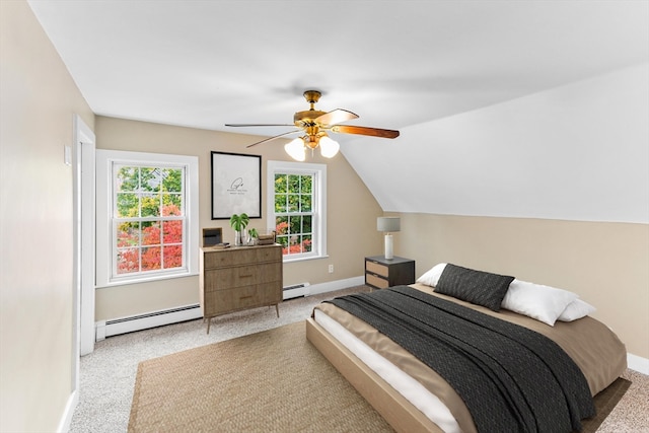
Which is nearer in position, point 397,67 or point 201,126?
point 397,67

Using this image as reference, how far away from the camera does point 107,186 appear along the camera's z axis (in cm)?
328

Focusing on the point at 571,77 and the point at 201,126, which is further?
the point at 201,126

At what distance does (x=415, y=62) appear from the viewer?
6.57ft

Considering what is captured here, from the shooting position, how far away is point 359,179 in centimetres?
519

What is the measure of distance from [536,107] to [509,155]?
1.97 ft

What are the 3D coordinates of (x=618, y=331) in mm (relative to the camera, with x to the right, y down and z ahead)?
(2825, 1103, 2852)

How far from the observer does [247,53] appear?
74.4 inches

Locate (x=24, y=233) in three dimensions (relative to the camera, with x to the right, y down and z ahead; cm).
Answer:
(-138, 8, 137)

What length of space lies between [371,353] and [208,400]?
130 cm

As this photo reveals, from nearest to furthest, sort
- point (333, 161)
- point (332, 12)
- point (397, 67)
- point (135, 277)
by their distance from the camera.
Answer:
point (332, 12) → point (397, 67) → point (135, 277) → point (333, 161)

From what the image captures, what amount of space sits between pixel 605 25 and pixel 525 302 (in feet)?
6.56

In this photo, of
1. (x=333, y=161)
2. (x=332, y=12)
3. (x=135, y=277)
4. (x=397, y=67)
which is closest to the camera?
(x=332, y=12)

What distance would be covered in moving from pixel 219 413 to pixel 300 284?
2537 mm

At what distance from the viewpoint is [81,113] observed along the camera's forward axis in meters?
2.54

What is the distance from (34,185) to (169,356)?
209cm

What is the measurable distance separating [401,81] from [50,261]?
2624 mm

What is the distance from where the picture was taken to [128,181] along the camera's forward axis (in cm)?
347

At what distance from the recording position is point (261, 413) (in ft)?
6.97

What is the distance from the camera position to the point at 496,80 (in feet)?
7.43

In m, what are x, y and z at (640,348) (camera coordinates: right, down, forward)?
(2.89, 1.21, 2.71)

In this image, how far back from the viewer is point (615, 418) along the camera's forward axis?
2.07 meters

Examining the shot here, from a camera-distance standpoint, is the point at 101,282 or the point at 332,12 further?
the point at 101,282
